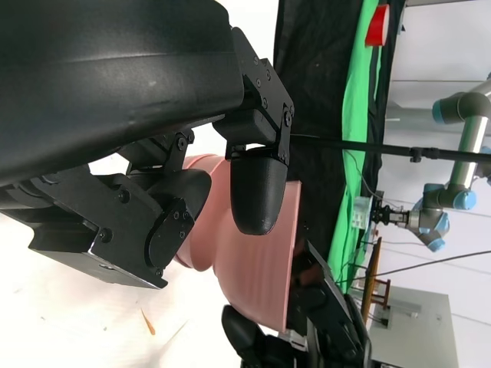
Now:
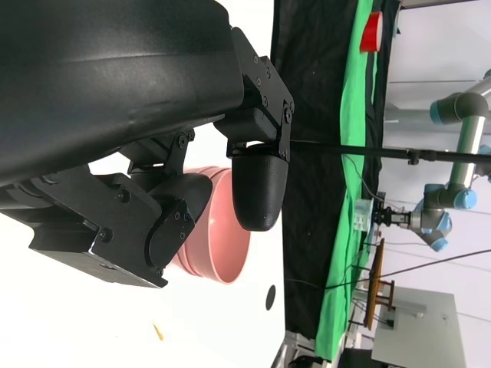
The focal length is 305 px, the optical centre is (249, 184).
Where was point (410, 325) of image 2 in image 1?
[404, 324]
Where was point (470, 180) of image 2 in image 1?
[470, 181]
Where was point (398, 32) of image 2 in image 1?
[403, 29]
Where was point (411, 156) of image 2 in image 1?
[413, 153]
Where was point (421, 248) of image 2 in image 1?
[418, 247]
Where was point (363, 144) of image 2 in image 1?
[364, 140]
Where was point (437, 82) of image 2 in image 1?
[440, 82]
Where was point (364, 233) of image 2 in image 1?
[361, 231]
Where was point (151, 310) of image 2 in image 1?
[143, 302]
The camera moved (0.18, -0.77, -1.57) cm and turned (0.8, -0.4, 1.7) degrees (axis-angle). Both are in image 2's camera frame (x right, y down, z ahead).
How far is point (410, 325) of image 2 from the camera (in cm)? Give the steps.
Same point in image 1: (404, 324)
Lens distortion: small
With the camera's turn undone = (404, 324) rotated by (-0.8, 0.4, -1.7) degrees = (412, 325)
Parallax in x = 412 - 410 = 2 px, too small to triangulate
Depth: about 143.7 cm
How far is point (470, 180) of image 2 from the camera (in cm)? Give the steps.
Same point in image 1: (470, 181)
Lens distortion: small
With the camera's turn undone = (470, 181) rotated by (-0.8, 0.4, -1.7) degrees = (473, 179)
Parallax in x = 473 - 470 = 3 px, too small to triangulate
Depth: about 113.8 cm
